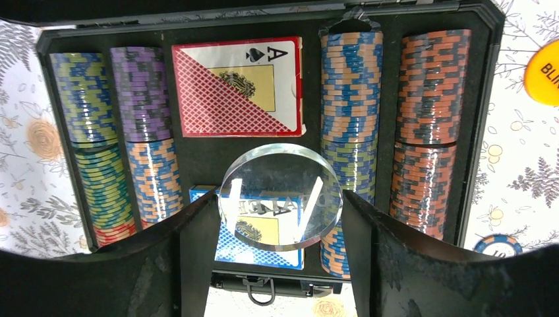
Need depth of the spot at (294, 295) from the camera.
0.289m

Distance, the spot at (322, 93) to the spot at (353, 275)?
0.118m

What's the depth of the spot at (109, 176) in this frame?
0.235m

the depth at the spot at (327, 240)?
0.215m

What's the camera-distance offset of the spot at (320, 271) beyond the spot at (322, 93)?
0.042m

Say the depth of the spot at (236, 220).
0.138m

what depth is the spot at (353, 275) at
0.120m

